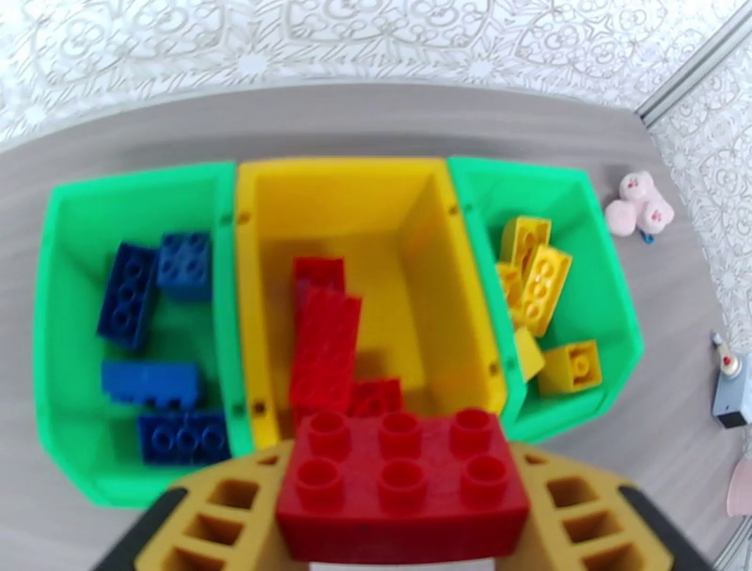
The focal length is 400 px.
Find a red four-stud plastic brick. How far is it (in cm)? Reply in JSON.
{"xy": [330, 316], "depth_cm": 20.7}
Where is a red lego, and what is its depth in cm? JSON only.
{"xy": [398, 488], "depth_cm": 5.8}
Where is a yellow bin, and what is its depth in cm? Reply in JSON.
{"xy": [384, 215], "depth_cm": 26.0}
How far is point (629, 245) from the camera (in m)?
0.368
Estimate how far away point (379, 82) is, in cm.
37.4
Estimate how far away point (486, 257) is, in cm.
20.8
